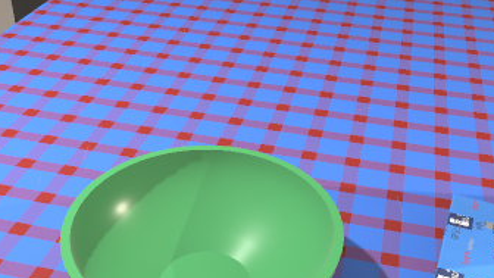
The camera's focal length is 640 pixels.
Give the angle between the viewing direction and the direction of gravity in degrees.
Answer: 57 degrees
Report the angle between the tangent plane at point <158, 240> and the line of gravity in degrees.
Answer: 56 degrees
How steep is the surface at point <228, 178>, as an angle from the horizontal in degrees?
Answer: 55 degrees
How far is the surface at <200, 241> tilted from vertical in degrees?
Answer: 59 degrees
